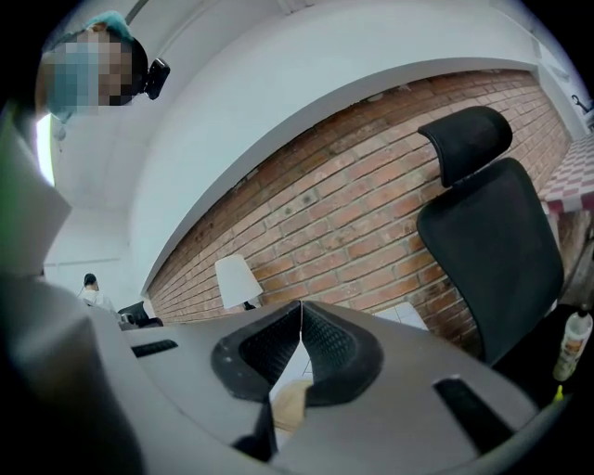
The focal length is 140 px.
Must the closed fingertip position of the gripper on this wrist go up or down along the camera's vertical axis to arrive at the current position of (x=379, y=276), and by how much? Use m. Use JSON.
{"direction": "down", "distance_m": 0.082}

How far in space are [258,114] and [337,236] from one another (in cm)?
52.9

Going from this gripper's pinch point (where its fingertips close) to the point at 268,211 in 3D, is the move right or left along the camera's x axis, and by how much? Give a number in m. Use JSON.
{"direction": "left", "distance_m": 0.126}

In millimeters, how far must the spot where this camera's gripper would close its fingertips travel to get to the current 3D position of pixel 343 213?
395

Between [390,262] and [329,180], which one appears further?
[329,180]

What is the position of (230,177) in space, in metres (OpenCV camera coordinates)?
(-0.290, -0.233, 0.519)

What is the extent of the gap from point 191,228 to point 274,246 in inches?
26.34

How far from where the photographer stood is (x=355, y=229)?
44.1 centimetres

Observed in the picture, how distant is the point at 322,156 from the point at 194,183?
59.2cm

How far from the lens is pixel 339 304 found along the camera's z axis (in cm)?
46.1

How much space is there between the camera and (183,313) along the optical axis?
93.9cm

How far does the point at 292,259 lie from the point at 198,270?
700 millimetres

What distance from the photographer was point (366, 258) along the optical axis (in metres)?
0.43

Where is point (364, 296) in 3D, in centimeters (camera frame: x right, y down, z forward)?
(21.2, 21.0, 42.9)

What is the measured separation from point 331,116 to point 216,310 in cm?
115.8

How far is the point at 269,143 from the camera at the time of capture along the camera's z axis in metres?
0.45

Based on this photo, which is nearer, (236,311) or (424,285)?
(424,285)

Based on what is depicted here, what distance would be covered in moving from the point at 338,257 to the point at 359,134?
0.45 metres

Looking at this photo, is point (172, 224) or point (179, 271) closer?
point (172, 224)

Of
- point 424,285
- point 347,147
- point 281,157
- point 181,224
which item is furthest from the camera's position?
point 181,224

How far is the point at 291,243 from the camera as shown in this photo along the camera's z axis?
52.3cm

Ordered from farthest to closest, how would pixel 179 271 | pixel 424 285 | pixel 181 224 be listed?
pixel 179 271 > pixel 181 224 > pixel 424 285

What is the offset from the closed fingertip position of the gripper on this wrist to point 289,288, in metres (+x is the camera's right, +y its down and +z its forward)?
(-0.041, 0.159, 0.425)

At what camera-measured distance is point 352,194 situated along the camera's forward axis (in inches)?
17.39

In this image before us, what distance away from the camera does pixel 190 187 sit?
56.4 cm

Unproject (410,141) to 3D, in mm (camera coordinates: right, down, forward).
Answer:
(376, -320, 357)

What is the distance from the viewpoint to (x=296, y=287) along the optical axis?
0.52 meters
